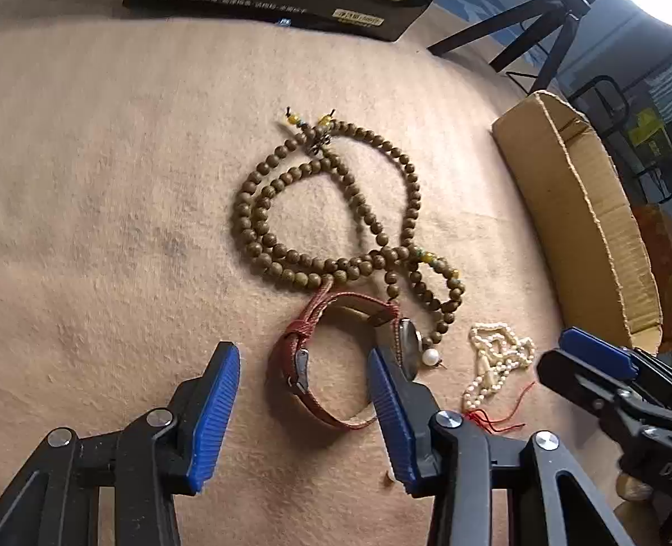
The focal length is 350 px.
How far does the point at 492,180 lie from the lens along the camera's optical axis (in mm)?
251

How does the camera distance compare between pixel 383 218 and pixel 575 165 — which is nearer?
pixel 383 218

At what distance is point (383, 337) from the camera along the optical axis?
15.6 cm

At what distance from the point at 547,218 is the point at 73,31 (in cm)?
37.4

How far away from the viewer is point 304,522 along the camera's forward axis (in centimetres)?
12.4

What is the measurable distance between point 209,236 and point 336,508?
5.37 inches

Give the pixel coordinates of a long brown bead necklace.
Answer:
[328,208]

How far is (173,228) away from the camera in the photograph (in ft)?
0.448

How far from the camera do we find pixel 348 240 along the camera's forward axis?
0.173 m

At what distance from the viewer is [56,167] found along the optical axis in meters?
0.116

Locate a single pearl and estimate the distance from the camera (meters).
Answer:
(430, 357), 0.170 meters

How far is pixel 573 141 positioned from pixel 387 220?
32.7 centimetres

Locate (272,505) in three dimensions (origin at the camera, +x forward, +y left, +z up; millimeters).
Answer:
(121, 24, -99)

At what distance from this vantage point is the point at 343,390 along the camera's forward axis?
150 millimetres

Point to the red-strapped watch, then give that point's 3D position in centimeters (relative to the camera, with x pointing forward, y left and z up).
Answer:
(328, 360), at (15.1, 0.3, -3.9)

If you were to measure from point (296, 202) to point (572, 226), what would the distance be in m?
0.210

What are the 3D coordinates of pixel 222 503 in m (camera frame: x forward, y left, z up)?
(0.113, 0.044, -0.095)

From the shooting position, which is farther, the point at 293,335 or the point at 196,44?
the point at 196,44

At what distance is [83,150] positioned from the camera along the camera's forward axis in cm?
12.4
